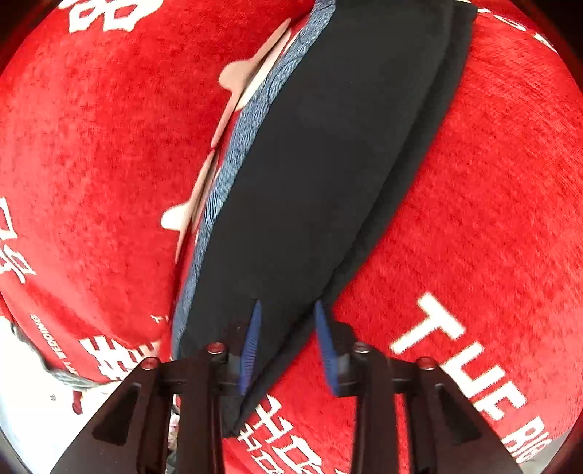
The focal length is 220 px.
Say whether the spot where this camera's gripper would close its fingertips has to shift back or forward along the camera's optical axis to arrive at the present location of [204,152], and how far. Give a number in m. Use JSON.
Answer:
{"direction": "forward", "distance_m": 0.107}

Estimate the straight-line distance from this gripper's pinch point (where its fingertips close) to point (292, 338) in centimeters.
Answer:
3.3

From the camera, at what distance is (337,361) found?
0.070 metres

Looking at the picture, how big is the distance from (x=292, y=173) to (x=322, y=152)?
0.86 inches

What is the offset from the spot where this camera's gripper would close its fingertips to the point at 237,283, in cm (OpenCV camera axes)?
(-3.9, -1.0, 3.7)

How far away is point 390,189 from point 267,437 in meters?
0.277

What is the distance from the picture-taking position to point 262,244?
0.144 meters

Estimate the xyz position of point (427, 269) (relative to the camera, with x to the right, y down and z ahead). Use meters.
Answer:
(0.069, 0.010, 0.094)

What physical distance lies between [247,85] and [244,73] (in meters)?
0.015

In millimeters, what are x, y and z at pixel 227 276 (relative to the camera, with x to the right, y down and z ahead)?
(-47, 23, 173)

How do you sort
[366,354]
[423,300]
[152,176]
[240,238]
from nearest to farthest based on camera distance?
[366,354]
[423,300]
[240,238]
[152,176]

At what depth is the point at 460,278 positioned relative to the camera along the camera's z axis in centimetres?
8.2

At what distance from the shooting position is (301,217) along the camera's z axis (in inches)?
4.81

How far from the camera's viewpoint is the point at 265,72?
0.162m

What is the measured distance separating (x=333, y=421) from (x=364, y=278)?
0.378 feet

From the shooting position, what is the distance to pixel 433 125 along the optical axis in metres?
0.084

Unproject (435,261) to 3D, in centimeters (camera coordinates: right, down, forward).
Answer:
(7.2, 0.6, 9.2)

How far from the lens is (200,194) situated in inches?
10.93

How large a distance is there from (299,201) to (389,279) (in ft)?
0.212

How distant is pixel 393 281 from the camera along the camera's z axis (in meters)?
0.106

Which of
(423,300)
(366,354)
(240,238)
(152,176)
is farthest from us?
(152,176)

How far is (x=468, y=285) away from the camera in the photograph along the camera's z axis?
80 millimetres

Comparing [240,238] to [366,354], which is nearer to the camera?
[366,354]

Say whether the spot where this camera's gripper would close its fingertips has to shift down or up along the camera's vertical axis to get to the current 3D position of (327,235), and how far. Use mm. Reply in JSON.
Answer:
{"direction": "up", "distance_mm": 43}

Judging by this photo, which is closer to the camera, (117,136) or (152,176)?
(117,136)

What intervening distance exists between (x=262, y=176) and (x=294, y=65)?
8.5 centimetres

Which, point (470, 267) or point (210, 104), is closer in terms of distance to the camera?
point (470, 267)
